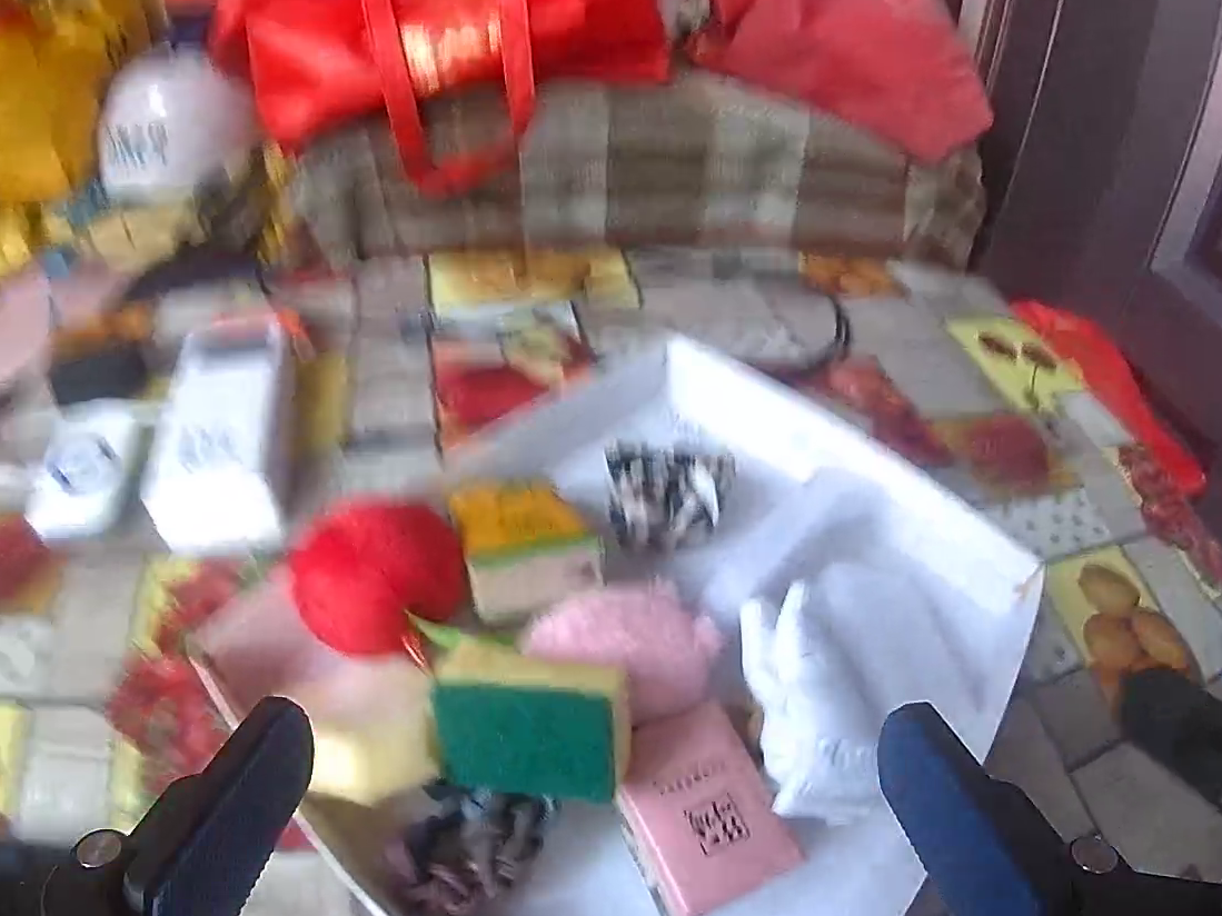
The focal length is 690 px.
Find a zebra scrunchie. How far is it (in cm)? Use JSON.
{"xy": [671, 480], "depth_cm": 31.1}
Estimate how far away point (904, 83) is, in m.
0.52
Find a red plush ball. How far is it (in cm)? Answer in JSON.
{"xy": [370, 575], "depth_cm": 21.8}
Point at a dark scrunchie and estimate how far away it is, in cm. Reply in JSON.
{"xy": [470, 848], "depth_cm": 19.5}
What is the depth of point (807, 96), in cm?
56.5
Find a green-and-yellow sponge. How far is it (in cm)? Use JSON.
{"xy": [532, 726], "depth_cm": 20.0}
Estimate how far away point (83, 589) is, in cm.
27.9
